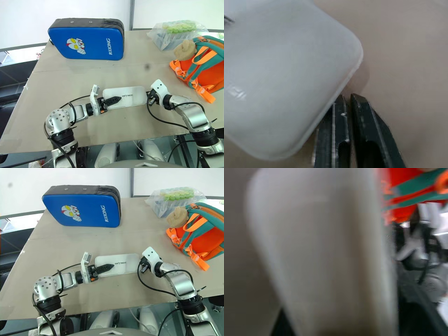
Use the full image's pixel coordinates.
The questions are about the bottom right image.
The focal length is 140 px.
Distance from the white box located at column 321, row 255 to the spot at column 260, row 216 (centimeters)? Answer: 4.0 cm.
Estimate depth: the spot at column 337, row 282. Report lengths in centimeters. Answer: 6.7 cm.
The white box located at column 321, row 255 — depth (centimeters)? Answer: 7.3 cm.
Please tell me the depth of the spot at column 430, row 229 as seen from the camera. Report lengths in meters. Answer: 0.177 m.
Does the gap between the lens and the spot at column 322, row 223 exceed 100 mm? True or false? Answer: False.
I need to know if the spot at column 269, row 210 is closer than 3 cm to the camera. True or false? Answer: False.
